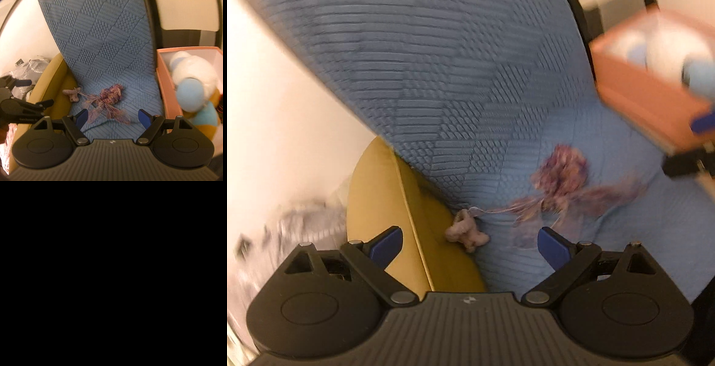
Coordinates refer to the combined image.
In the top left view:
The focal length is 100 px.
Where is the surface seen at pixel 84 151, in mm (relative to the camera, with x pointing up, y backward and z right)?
(-33, -48, -16)

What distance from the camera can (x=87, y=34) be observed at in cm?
31.1

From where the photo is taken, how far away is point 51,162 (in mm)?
36

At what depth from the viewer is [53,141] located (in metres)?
0.05

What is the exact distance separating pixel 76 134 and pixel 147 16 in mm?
328

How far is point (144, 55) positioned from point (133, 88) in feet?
0.41

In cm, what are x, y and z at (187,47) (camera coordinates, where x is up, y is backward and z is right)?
(14.7, -26.1, 24.7)

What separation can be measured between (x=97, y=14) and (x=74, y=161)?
349mm

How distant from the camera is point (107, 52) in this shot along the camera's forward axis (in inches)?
13.82

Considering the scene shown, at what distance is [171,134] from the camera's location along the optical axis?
0.06 meters

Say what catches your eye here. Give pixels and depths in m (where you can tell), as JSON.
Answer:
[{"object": "grey bag", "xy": [29, 69], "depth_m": 0.475}, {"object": "pink box", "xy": [166, 83]}, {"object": "mustard yellow chair", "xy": [55, 78], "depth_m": 0.334}]

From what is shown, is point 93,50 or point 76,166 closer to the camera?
point 76,166

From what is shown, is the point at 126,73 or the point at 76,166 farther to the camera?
the point at 126,73

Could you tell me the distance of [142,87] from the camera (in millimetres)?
362

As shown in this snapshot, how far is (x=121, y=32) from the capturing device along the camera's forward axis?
0.29 meters

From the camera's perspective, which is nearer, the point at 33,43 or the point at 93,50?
the point at 93,50

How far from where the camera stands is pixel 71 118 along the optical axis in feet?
0.32

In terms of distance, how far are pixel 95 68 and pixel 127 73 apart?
12.9 centimetres
